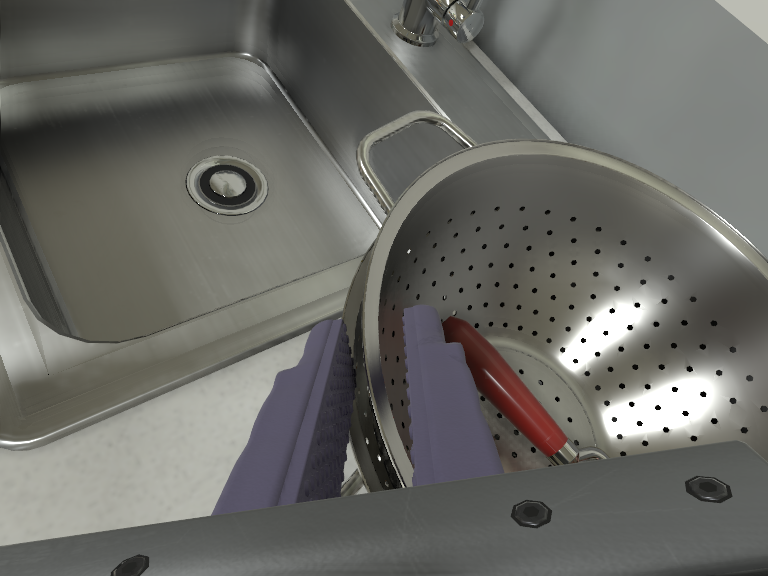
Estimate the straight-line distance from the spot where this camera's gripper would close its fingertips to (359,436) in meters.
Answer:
0.037

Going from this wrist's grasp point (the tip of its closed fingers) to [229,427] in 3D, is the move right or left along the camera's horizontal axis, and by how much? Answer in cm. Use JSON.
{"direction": "left", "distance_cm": 8.6}

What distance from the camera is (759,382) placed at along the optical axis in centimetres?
28.0

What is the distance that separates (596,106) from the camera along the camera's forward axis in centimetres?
51.6

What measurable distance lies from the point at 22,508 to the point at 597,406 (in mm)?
313

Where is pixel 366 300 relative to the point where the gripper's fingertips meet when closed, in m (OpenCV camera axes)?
(-0.005, -0.015, 0.005)

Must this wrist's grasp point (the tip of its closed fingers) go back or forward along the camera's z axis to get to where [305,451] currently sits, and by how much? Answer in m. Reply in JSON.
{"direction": "back", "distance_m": 0.078}

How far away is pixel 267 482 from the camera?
3.83 inches

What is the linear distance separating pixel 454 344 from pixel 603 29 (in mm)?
462

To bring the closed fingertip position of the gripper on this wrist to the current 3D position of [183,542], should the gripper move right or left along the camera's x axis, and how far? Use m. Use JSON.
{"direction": "left", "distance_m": 0.025}

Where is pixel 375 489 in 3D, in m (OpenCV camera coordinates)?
(-0.003, 0.071, 0.187)

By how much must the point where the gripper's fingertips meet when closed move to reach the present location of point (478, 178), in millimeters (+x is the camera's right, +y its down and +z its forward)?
(48, -73, 77)

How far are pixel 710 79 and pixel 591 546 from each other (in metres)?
0.484

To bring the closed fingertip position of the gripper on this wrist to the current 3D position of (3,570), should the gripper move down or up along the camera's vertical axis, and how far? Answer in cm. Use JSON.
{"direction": "down", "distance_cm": 1.8}

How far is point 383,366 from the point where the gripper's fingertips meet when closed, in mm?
74

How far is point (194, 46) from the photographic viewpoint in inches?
27.57

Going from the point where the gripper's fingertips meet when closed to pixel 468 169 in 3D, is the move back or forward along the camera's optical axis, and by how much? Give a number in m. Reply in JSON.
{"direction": "forward", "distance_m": 0.065}

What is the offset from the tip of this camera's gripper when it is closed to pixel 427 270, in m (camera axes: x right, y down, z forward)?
(0.025, -0.029, 0.100)

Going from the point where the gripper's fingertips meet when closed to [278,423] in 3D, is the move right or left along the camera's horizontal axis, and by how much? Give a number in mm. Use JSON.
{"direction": "left", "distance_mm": 22}

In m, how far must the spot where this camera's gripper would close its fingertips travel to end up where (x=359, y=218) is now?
0.472
